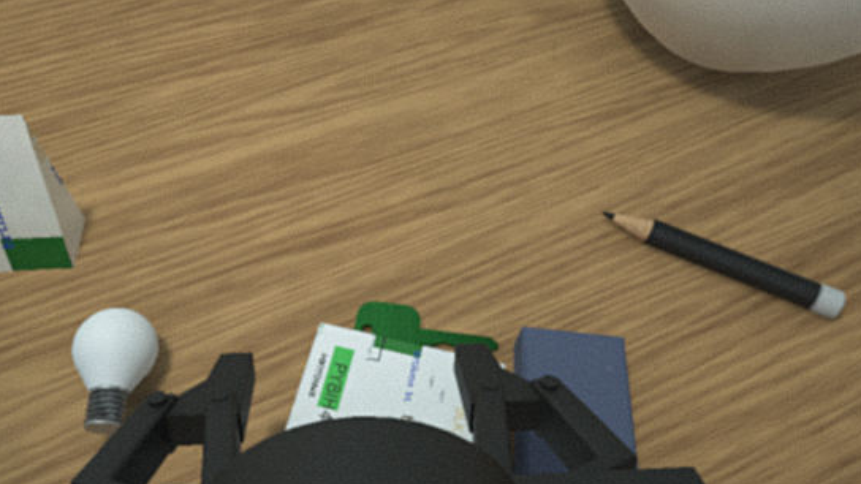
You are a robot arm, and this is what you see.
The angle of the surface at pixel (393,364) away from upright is 90 degrees.
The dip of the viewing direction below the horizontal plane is 55 degrees.
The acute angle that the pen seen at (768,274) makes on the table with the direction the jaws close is 31 degrees.
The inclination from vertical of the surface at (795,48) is 27 degrees.
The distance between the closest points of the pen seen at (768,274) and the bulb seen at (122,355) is 18 cm.
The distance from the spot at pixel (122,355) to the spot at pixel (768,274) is 23 cm.
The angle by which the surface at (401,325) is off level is 0 degrees.
